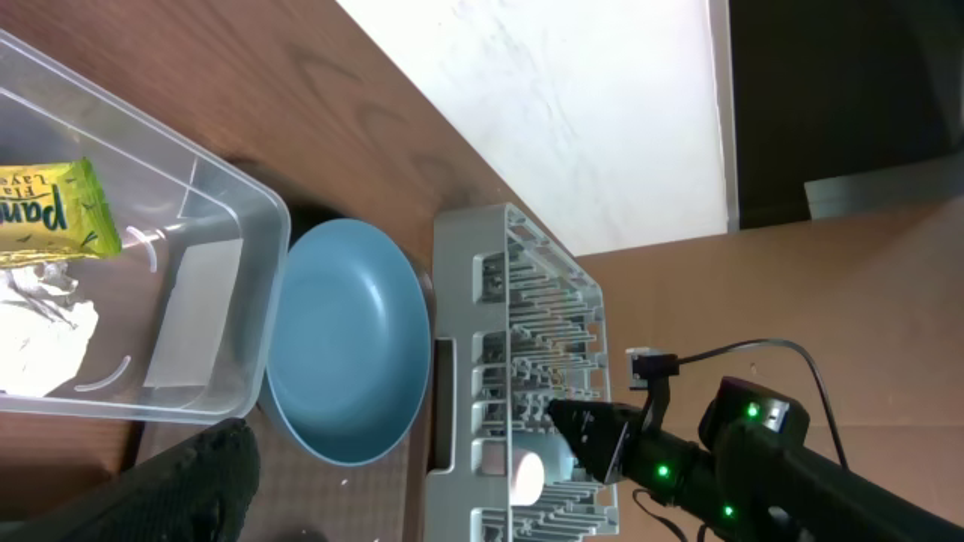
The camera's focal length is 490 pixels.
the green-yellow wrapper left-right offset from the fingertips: left: 0.203 m
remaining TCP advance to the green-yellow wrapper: 0.145 m
